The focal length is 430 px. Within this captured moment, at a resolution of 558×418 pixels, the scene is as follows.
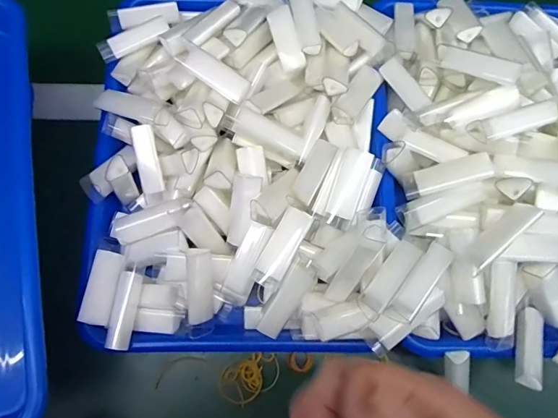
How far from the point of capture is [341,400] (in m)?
0.20

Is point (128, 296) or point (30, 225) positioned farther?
point (128, 296)

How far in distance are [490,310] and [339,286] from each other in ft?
0.37

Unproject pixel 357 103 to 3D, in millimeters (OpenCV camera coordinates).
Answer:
(65, -88, 358)

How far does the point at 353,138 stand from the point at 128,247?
0.687 ft

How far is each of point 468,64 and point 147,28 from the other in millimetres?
274

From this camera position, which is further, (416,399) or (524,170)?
(524,170)

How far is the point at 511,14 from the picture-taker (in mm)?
411

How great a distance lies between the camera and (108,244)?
33.8cm

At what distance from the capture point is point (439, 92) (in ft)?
1.25

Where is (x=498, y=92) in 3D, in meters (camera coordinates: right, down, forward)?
(0.169, -0.090, 0.337)

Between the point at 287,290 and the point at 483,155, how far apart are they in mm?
181

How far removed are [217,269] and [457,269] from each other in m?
0.18

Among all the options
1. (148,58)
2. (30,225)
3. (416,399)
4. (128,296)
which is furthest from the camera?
(148,58)

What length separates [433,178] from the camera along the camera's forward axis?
0.34 meters

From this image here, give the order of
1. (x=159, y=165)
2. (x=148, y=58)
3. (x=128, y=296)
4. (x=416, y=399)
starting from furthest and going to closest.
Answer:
(x=148, y=58)
(x=159, y=165)
(x=128, y=296)
(x=416, y=399)

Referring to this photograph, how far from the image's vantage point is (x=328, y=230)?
1.091ft

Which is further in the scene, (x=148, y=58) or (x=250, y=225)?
(x=148, y=58)

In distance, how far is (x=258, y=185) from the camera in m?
0.32

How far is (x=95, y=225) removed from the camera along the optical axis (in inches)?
13.15

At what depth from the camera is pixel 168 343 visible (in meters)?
0.32

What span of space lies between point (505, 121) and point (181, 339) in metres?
0.29

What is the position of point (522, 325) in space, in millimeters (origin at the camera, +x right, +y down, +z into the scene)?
(181, 87, 326)
